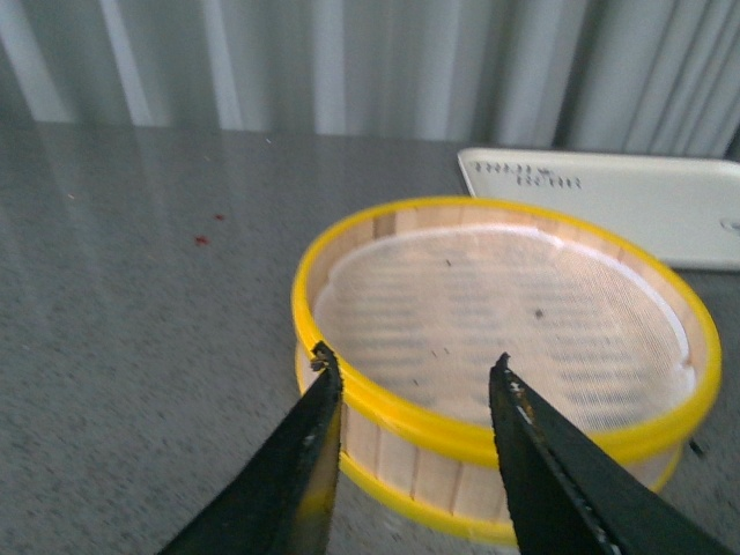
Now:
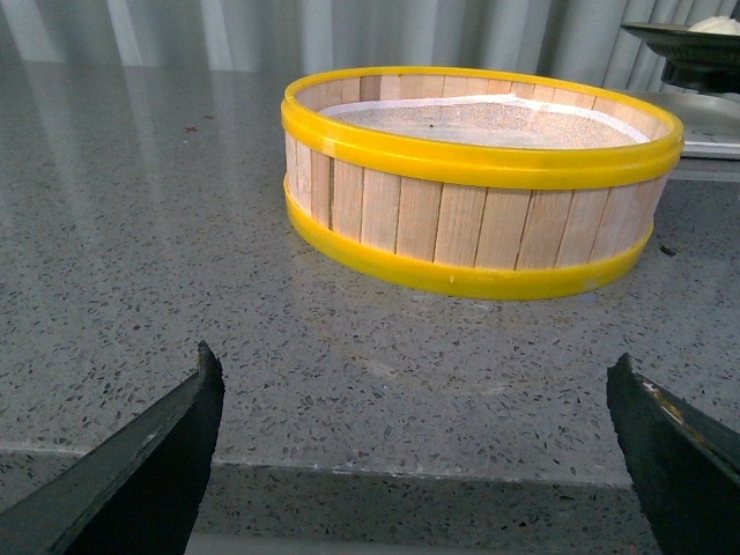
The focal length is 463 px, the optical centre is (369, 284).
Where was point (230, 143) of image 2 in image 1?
[241, 264]
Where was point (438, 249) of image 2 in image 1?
[458, 504]
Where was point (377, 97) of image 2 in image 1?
[392, 231]
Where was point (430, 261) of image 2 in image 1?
[449, 512]
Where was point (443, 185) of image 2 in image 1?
[462, 463]
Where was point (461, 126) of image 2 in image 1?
[480, 261]
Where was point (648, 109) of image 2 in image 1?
[678, 286]
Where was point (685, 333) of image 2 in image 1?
out of view
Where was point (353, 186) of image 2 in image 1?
[368, 435]
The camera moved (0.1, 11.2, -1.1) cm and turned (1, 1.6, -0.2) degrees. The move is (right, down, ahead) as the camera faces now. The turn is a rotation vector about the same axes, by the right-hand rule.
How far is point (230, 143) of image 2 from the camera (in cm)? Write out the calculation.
In image 1: (241, 264)
Lens distortion: small
Without the rotation = (241, 264) rotated by (-1, -1.6, 0.2) degrees = (227, 271)
Disparity in y = 271 - 143 = 128 px
Pixels from centre = 271 - 284 = -13 px
Depth = (focal length · move down - pixels from centre · move ahead) / disparity = (463 · 11.2 - (-13) · (-1.1)) / 128 = (5185.6 - 14.3) / 128 = 5171.3 / 128 = 40.4 cm
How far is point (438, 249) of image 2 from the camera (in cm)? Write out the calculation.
In image 1: (458, 504)
Lens distortion: small
Without the rotation = (458, 504) rotated by (-1, -1.6, 0.2) degrees = (445, 513)
Disparity in y = 513 - 249 = 264 px
Pixels from centre = 513 - 284 = 229 px
Depth = (focal length · move down - pixels from centre · move ahead) / disparity = (463 · 11.2 - 229 · (-1.1)) / 264 = (5185.6 - (-251.9)) / 264 = 5437.5 / 264 = 20.6 cm
